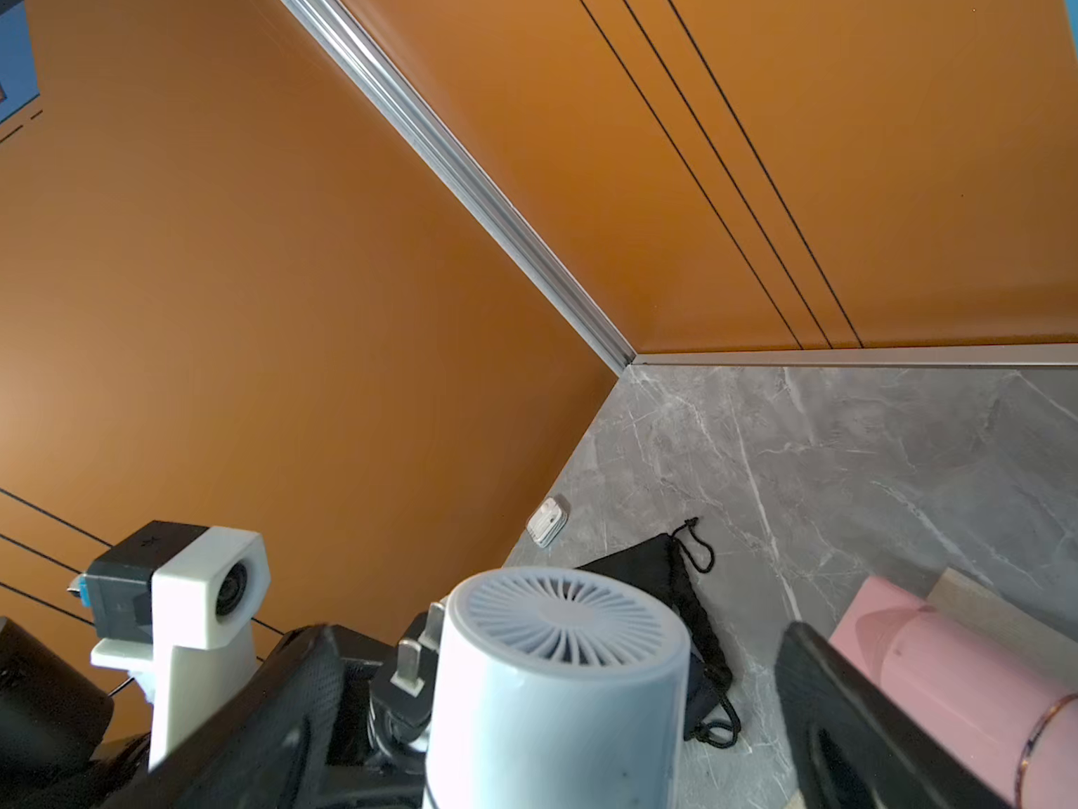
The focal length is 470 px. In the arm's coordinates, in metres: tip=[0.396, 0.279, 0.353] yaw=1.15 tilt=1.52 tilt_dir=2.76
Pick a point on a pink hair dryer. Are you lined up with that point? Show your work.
Pink hair dryer: at (1042, 742)
Spot straight below the gripper: below the picture
Error right in the picture ≈ 0.069 m
Error up in the picture ≈ 0.054 m
Picture right, in the arm's axes = (cos(yaw), sin(yaw)) = (cos(1.15), sin(1.15)) = (0.408, 0.913)
Picture up, in the arm's axes = (-sin(yaw), cos(yaw)) = (-0.913, 0.408)
Move = error right * picture right + error up * picture up = 0.069 * (0.408, 0.913) + 0.054 * (-0.913, 0.408) = (-0.021, 0.085) m
Goal = tip + move = (0.396, 0.279) + (-0.021, 0.085) = (0.375, 0.364) m
Length of the move = sqrt((-0.021)^2 + 0.085^2) = 0.088 m
Lined up (within 0.02 m)? 0.088 >= 0.02, so no
